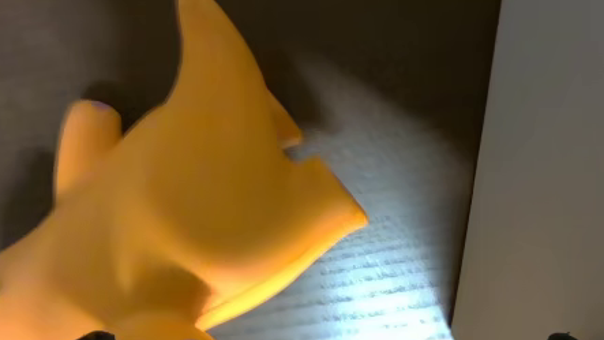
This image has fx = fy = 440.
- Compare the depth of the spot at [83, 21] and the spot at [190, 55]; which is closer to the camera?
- The spot at [190, 55]
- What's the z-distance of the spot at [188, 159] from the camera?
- Approx. 107 mm
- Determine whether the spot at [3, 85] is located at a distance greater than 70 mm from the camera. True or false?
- True
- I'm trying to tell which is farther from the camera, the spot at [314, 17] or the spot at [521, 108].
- The spot at [314, 17]
